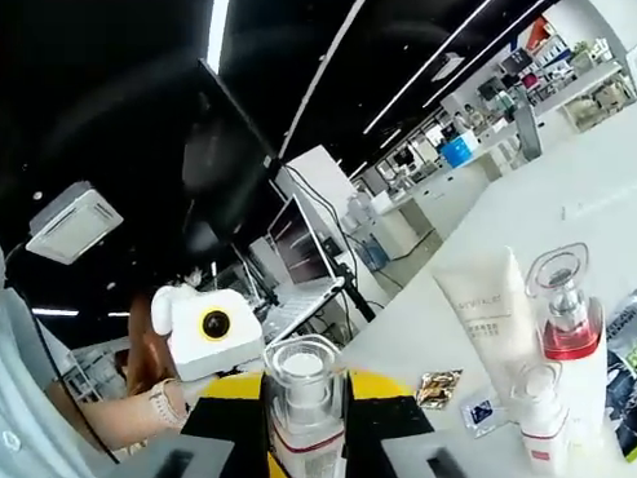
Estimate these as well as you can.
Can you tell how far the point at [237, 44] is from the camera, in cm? 190.7 centimetres
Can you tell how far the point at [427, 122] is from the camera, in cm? 493.7 centimetres
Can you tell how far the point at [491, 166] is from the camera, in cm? 243.0 centimetres
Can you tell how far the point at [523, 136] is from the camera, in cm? 151.1 centimetres
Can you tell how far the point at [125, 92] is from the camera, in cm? 146.5 centimetres
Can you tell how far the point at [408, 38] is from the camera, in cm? 294.8 centimetres
